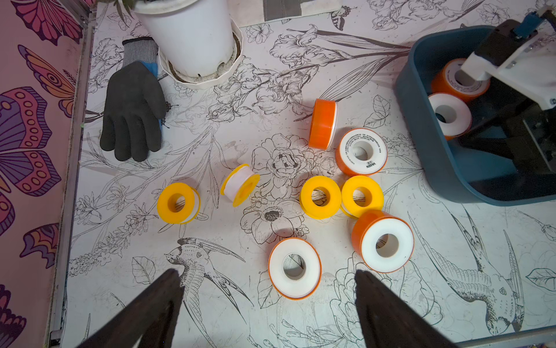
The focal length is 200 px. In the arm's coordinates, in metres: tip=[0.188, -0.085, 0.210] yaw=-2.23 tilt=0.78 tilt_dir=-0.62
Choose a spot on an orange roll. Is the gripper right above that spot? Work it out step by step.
Orange roll: pixel (294, 268)
Where the gripper would land: (274, 252)
Error right in the picture ≈ 0.028 m
Error up in the picture ≈ -0.021 m
Picture right, in the arm's axes = (cos(yaw), sin(yaw)) = (cos(-2.23), sin(-2.23)) = (-0.612, -0.790)
Picture up, in the arm's axes = (-sin(yaw), cos(yaw)) = (0.790, -0.612)
Move = error right · picture right + error up · picture up = 0.028 · (-0.612, -0.790) + (-0.021) · (0.790, -0.612) = (-0.034, -0.009) m
Target = tip + move = (0.188, -0.085) + (-0.034, -0.009) = (0.154, -0.094) m
Distance to move = √((-0.034)² + (-0.009)²) = 0.035 m
Lined up (within 0.02 m)? 0.035 ≥ 0.02, so no
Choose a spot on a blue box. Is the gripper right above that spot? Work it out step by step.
Blue box: pixel (451, 168)
Where the gripper would land: (274, 252)
Error right in the picture ≈ 0.230 m
Error up in the picture ≈ 0.097 m
Picture right, in the arm's axes = (cos(yaw), sin(yaw)) = (cos(-2.23), sin(-2.23)) = (-0.612, -0.790)
Picture up, in the arm's axes = (-sin(yaw), cos(yaw)) = (0.790, -0.612)
Move = error right · picture right + error up · picture up = 0.230 · (-0.612, -0.790) + 0.097 · (0.790, -0.612) = (-0.064, -0.241) m
Target = tip + move = (0.188, -0.085) + (-0.064, -0.241) = (0.124, -0.326) m
Distance to move = √((-0.064)² + (-0.241)²) = 0.249 m
Lined up (within 0.02 m)? 0.249 ≥ 0.02, so no
